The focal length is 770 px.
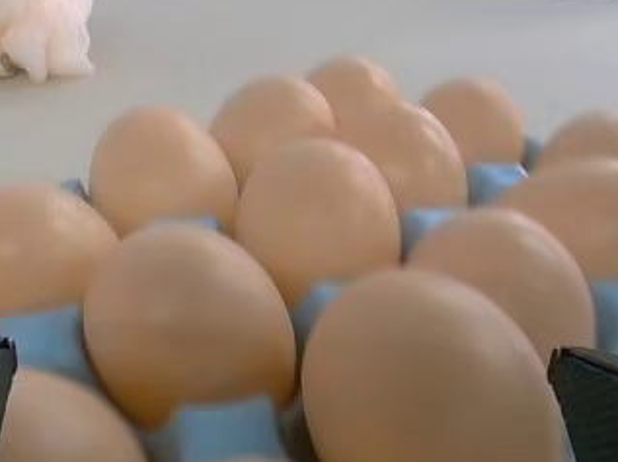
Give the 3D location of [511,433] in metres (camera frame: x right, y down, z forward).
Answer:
(0.031, 0.032, 0.120)

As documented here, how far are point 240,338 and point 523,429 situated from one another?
2.09 inches

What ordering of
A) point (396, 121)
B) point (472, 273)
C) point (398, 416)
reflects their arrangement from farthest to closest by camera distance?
point (396, 121), point (472, 273), point (398, 416)

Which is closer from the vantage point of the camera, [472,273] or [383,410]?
[383,410]

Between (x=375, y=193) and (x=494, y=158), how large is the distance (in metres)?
0.090

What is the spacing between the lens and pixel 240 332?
14.5cm

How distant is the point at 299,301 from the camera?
174mm

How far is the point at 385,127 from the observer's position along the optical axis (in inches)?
9.13

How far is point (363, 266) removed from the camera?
0.602 feet

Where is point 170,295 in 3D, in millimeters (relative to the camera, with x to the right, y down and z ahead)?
(-26, 12, 143)

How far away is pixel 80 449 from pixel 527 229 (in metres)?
0.103

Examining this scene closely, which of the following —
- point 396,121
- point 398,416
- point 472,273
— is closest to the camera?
point 398,416

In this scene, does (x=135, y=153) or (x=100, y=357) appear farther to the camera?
(x=135, y=153)

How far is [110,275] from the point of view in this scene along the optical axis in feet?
0.489

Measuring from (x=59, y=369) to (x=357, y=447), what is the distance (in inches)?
2.44

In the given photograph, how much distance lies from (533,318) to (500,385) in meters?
0.035

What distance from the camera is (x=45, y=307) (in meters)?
0.161

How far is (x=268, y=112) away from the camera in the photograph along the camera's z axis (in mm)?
233

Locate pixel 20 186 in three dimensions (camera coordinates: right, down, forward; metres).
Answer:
(-0.067, -0.011, 0.175)

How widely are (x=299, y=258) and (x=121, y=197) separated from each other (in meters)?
0.052

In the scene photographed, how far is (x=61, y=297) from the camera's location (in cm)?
16.3

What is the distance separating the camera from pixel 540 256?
16.3 centimetres

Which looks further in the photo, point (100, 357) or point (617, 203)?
point (617, 203)
